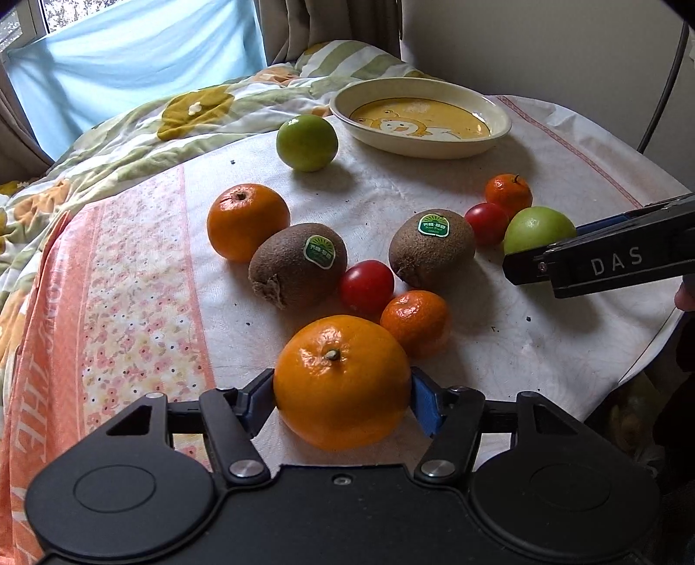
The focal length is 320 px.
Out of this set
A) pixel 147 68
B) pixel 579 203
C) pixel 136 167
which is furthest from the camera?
pixel 147 68

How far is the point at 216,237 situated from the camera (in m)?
0.199

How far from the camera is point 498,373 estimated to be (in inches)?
6.54

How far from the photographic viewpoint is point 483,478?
0.055 metres

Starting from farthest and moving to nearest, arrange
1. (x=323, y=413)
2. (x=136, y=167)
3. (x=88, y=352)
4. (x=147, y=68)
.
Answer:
1. (x=147, y=68)
2. (x=136, y=167)
3. (x=88, y=352)
4. (x=323, y=413)

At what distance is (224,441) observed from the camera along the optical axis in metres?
0.072

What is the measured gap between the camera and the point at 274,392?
12.8 centimetres

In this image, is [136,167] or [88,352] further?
[136,167]

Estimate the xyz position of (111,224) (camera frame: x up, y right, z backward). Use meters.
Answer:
(0.083, -0.248, -0.276)

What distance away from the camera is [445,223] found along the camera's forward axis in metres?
0.182

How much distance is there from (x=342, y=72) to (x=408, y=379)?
1160 millimetres

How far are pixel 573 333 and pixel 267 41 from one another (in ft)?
4.779

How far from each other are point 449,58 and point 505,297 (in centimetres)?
127.1

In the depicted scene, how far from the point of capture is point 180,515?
0.143 feet

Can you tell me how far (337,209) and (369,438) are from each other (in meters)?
0.183

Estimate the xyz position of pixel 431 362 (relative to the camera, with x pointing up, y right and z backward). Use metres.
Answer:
(-0.034, 0.049, -0.174)

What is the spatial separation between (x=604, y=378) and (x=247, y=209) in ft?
0.841

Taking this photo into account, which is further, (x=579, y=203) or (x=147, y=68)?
(x=147, y=68)

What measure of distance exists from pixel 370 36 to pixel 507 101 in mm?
1158

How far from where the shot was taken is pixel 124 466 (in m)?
0.052

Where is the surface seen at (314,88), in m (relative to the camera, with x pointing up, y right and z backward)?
(0.611, -0.081, -0.782)

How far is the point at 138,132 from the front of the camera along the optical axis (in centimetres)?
79.0

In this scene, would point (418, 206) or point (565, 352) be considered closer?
point (565, 352)
